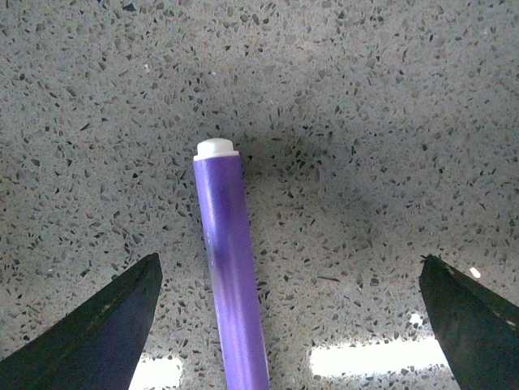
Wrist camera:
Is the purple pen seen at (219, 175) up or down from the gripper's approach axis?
up

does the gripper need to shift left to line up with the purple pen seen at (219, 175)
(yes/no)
yes

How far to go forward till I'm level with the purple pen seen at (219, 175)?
14 mm

